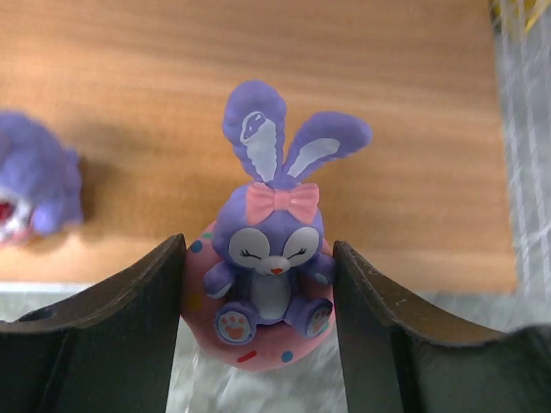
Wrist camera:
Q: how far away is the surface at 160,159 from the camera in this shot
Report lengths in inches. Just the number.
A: 7.1
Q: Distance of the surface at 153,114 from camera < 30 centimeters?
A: yes
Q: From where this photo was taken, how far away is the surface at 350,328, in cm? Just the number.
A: 10.9
